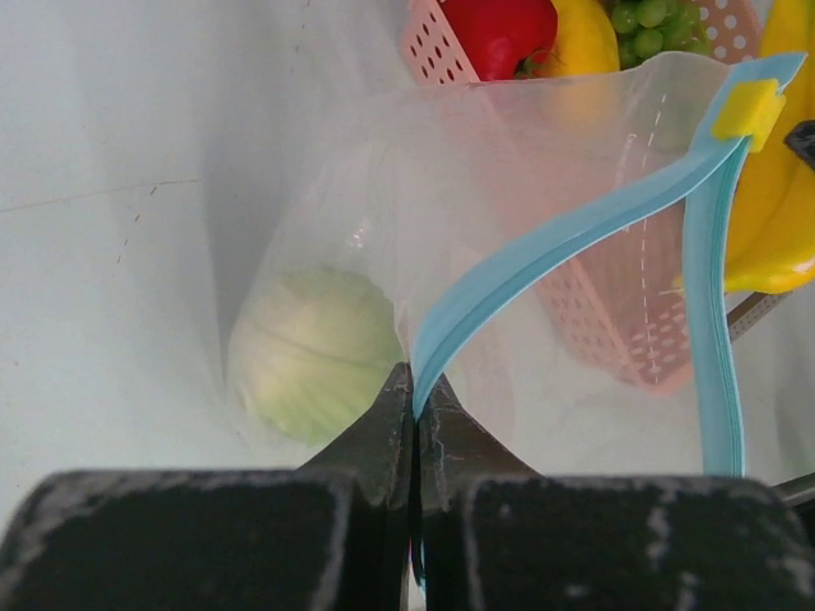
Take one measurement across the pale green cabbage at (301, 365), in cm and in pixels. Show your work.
Physical size ≈ 11.3 cm
Edge pixels: (265, 420), (361, 275)
Size in the image = √((361 − 265)² + (420 − 275)²) = 174 px
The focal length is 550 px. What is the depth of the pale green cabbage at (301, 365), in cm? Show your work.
Distance from the camera = focal length × physical size ÷ size in the image = 550 × 11.3 ÷ 174 = 35.7 cm
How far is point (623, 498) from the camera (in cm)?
3.3
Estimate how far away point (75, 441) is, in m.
0.318
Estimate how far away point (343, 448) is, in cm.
8.8
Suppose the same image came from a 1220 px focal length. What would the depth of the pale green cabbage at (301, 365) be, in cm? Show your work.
Distance from the camera = focal length × physical size ÷ size in the image = 1220 × 11.3 ÷ 174 = 79.2 cm
